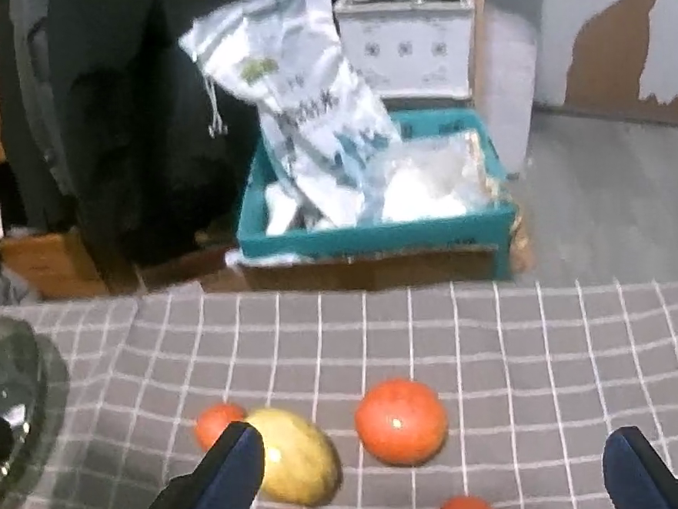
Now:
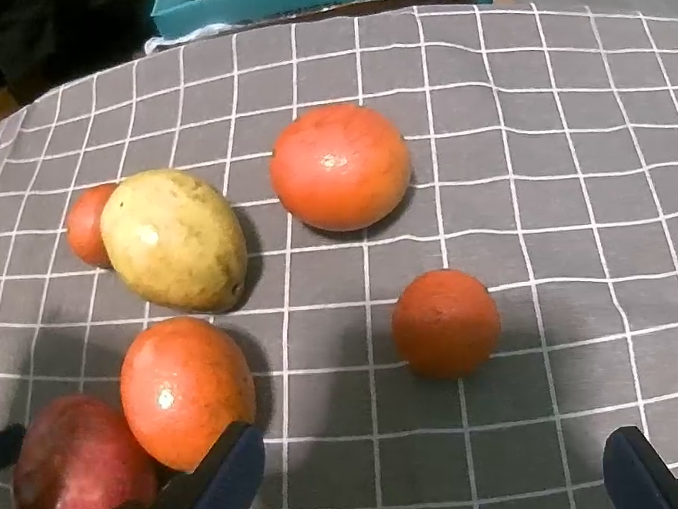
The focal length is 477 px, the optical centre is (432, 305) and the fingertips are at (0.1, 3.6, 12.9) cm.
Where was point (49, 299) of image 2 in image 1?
[170, 472]
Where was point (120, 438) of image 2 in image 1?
out of view
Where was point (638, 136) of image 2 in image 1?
[604, 394]
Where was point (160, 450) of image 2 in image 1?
out of view
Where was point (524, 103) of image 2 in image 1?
[525, 369]
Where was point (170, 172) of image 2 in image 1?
[283, 409]
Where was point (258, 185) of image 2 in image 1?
[337, 419]
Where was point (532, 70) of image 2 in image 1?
[534, 342]
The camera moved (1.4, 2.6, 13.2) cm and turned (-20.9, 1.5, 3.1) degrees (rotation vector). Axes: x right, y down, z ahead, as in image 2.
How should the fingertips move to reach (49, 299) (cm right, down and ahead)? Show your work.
In image 1: (170, 472)
Lens distortion: too large to triangulate
Estimated depth ≈ 21.8 cm
Right of the camera ≈ -23.1 cm
Down from the camera ≈ -0.3 cm
From the fingertips = (right, down, depth) − fingertips = (-23.1, -0.3, 21.8) − (0.1, 3.6, 12.9) = (-23.2, -3.9, 8.9) cm
Between the fingers? no
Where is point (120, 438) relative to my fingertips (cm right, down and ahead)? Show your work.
In image 1: out of view, so can't triangulate
Estimated depth ≈ 15.1 cm
Right of the camera ≈ -12.1 cm
Down from the camera ≈ 5.2 cm
From the fingertips = (right, down, depth) − fingertips = (-12.1, 5.2, 15.1) − (0.1, 3.6, 12.9) = (-12.2, 1.6, 2.2) cm
Between the fingers? no
